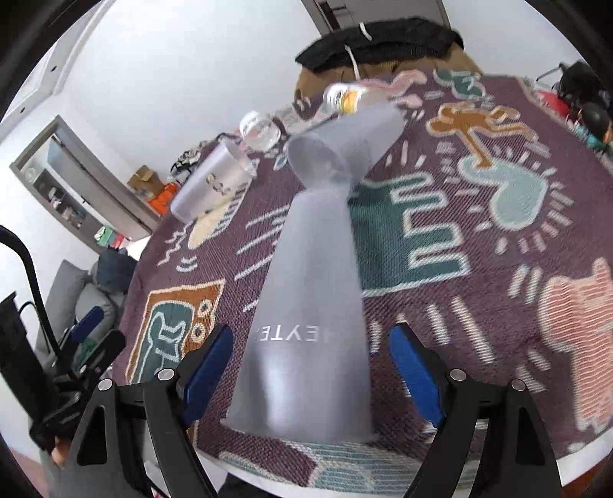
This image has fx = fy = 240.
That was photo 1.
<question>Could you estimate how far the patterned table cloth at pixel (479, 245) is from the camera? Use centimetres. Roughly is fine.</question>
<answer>16</answer>
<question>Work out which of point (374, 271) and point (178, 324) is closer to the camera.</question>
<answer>point (374, 271)</answer>
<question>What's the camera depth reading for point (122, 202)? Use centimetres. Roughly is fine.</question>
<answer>210</answer>
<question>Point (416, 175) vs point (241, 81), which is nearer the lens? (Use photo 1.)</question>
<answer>point (416, 175)</answer>
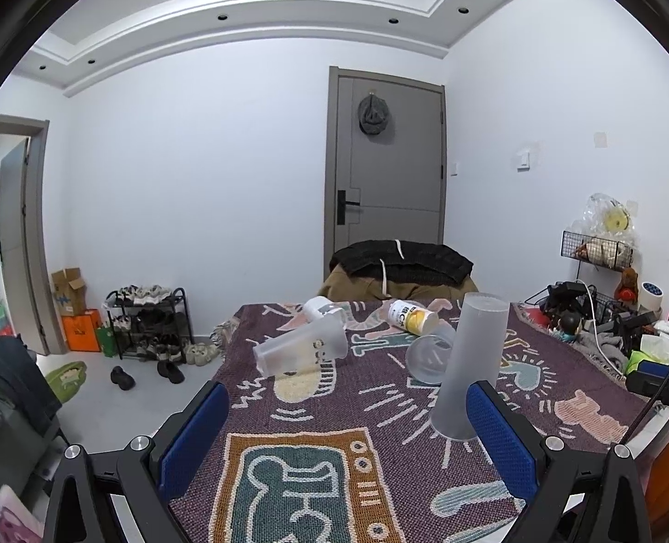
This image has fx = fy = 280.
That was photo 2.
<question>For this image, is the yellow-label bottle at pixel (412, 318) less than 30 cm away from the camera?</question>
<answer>no</answer>
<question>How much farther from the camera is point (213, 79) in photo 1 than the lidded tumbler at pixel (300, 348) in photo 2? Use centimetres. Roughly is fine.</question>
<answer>79</answer>
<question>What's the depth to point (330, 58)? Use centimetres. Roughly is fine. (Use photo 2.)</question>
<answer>163</answer>
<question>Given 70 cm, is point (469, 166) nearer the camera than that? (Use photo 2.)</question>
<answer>no</answer>
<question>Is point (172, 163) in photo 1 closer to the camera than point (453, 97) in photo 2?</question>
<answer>no</answer>
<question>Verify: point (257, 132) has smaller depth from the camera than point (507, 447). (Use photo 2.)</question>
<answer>no</answer>
